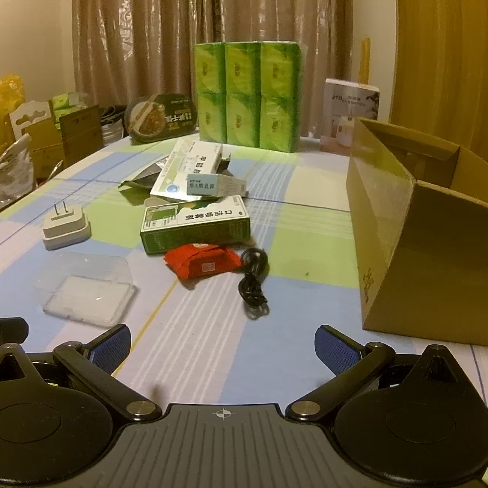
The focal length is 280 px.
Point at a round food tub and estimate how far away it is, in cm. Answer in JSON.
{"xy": [160, 118], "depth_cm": 66.4}
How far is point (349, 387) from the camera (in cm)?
6.4
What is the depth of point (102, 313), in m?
0.223
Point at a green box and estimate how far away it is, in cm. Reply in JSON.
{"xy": [196, 229], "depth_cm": 28.4}
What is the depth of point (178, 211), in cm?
30.3
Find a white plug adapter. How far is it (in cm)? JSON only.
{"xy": [65, 229], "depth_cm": 30.3}
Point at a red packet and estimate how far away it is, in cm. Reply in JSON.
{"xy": [203, 260], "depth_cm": 25.7}
